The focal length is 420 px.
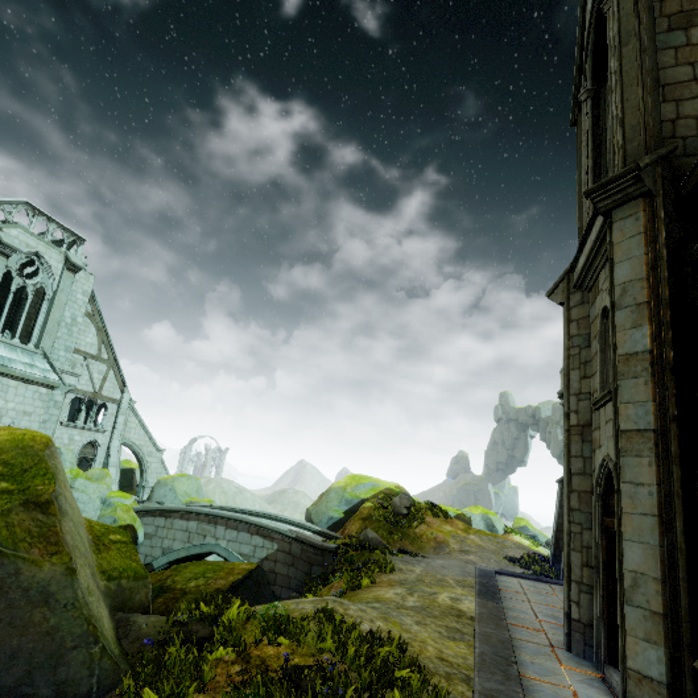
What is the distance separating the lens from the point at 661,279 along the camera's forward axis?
274 inches

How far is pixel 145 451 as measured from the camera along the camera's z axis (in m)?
30.8

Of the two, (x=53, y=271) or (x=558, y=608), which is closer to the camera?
(x=558, y=608)

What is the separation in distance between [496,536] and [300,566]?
44.3ft

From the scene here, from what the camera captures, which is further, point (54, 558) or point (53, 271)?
point (53, 271)

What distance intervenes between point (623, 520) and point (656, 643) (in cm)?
152

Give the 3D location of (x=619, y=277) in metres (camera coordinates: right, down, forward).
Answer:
(4.52, -1.17, 7.39)

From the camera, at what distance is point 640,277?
7.08m

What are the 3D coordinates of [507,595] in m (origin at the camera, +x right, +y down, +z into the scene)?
(5.03, 7.93, 13.38)

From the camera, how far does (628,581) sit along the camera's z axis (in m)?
6.00

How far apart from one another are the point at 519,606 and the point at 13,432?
45.0 feet

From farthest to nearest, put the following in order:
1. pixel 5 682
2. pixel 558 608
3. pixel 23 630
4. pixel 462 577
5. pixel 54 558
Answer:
pixel 462 577, pixel 558 608, pixel 54 558, pixel 23 630, pixel 5 682

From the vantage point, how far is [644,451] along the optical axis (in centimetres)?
630

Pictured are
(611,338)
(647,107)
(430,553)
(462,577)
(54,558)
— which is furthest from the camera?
(430,553)

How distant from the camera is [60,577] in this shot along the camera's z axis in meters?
5.78

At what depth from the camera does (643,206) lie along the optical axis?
742 centimetres

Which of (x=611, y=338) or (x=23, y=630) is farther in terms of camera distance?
(x=611, y=338)

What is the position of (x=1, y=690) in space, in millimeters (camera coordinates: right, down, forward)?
(-4217, 4152, 4721)

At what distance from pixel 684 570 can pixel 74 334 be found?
1124 inches

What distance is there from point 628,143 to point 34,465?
12585 millimetres

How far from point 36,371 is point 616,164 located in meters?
22.7

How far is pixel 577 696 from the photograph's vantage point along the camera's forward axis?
22.2 feet

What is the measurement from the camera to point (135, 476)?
33.1 m
